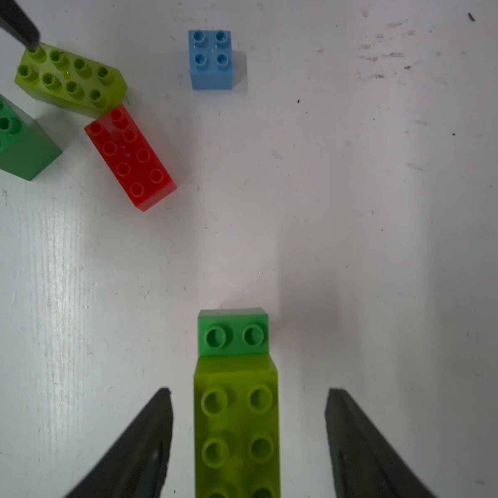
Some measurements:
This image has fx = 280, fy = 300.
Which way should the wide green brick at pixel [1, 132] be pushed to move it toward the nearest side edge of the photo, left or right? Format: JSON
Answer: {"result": "left"}
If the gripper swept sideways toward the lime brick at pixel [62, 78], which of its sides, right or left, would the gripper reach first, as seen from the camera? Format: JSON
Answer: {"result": "right"}
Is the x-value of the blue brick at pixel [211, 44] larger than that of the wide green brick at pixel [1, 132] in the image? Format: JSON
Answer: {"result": "yes"}
